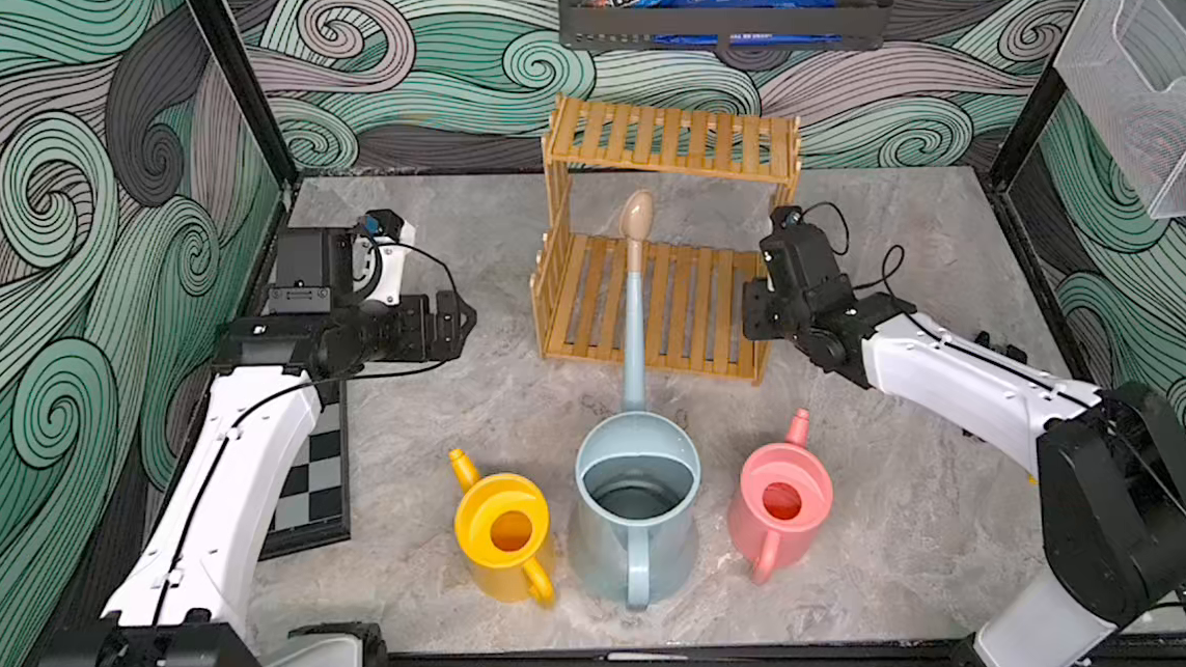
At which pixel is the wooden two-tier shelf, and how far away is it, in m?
(701, 190), 1.226 m
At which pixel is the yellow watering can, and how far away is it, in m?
(503, 520), 0.769 m
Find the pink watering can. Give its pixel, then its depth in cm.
(785, 490), 78.4 cm
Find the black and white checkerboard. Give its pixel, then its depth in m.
(314, 508), 0.847 m
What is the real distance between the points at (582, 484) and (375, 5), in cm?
72.4
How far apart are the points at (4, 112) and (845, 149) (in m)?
1.091
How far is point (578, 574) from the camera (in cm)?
82.5
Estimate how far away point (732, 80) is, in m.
1.158
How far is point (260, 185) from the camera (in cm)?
120.5
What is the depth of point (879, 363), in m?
0.628
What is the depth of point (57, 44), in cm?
76.9
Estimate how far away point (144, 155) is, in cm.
91.6
